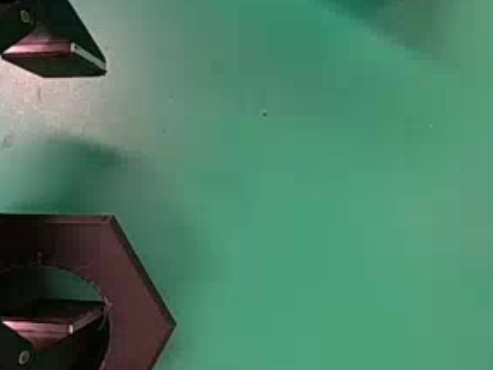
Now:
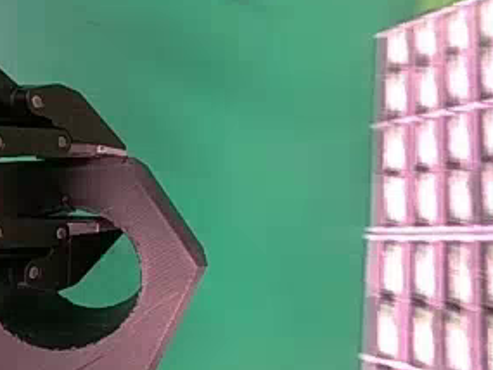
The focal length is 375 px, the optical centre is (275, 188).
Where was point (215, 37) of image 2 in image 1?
[417, 109]
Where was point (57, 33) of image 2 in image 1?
[248, 134]
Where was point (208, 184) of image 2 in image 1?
[408, 300]
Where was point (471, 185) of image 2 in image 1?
out of view
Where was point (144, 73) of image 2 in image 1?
[337, 167]
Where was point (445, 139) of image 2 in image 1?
out of view
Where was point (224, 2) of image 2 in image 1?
[427, 64]
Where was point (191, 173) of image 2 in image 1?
[388, 288]
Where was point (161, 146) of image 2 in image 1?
[354, 256]
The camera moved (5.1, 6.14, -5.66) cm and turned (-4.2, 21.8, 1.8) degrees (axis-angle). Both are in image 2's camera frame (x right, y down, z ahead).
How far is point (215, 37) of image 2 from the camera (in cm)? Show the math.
Same point in image 1: (417, 109)
Lens distortion: small
Without the rotation = (417, 109) rotated by (4.2, -21.8, -1.8) degrees = (266, 84)
Parallax in x = 266 − 215 = 51 px
Pixels from centre = 266 − 275 = -9 px
Depth = (focal length × move right − pixels from centre × move ahead) / parallax = (375 × 5.1 − (-9) × (-5.66)) / 51 = (1912.5 − 50.94) / 51 = 1861.56 / 51 = 36.5 cm
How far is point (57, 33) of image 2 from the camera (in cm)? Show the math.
Same point in image 1: (248, 134)
Lens distortion: small
Without the rotation = (248, 134) rotated by (4.2, -21.8, -1.8) degrees = (89, 101)
Parallax in y = 101 − 33 = 68 px
Pixels from centre = 101 − 188 = -87 px
Depth = (focal length × move down − pixels from centre × move ahead) / parallax = (375 × 6.14 − (-87) × (-5.66)) / 68 = (2302.5 − 492.42) / 68 = 1810.08 / 68 = 26.6 cm
